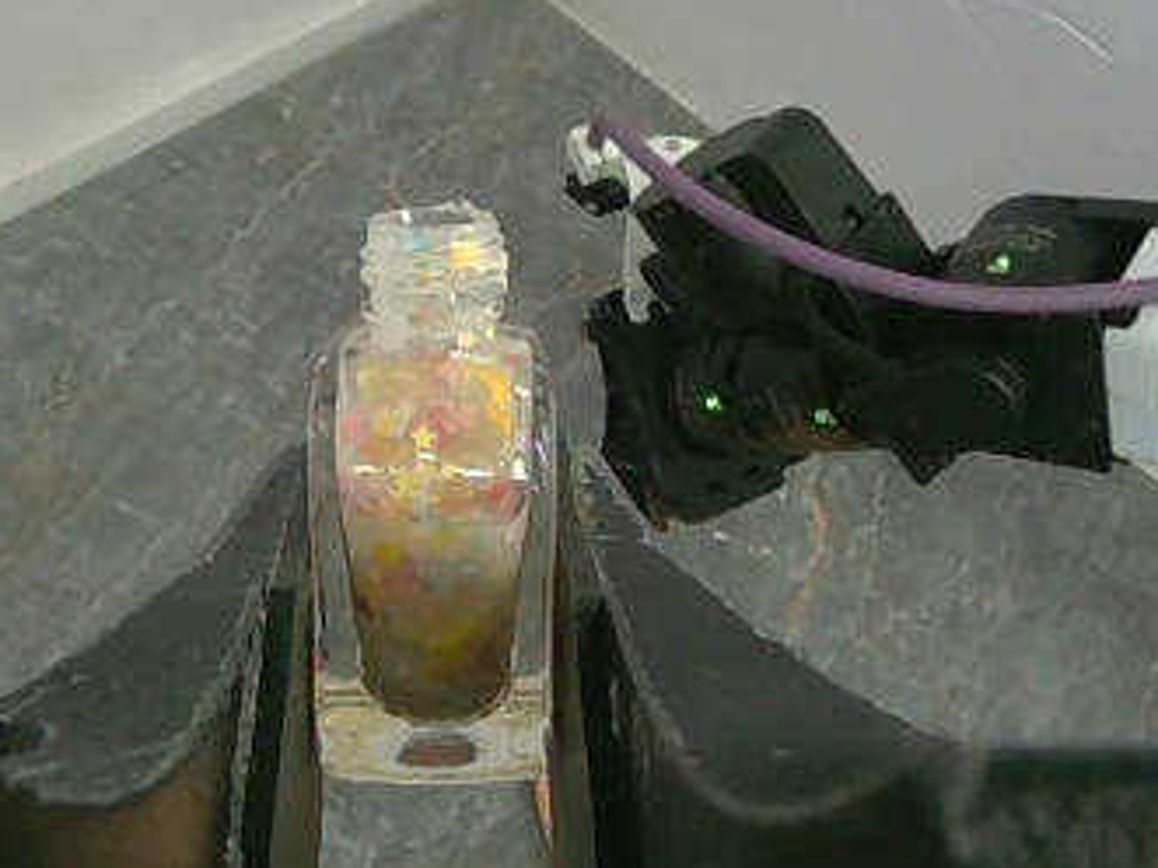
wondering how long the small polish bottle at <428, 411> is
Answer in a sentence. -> Based on the photo, the length of the small polish bottle at <428, 411> is estimated at 5.0 centimetres.
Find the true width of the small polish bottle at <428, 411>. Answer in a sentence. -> The small polish bottle at <428, 411> measures 2.0 centimetres across.
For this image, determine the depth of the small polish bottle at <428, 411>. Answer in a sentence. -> The z-distance from the camera to the small polish bottle at <428, 411> is 11.1 centimetres.
